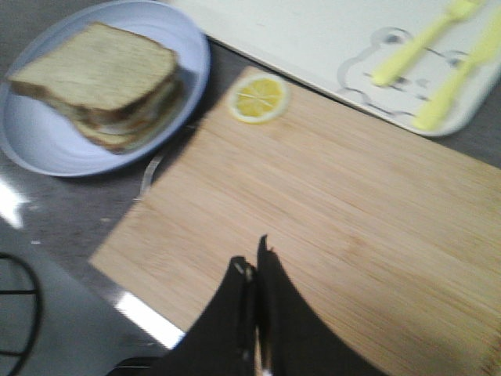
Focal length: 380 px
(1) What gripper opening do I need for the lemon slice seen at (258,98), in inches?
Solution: 2.4
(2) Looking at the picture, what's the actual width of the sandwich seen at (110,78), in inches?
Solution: 5.5
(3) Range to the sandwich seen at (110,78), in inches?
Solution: 14.2
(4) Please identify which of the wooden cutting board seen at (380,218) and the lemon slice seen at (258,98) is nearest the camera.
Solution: wooden cutting board
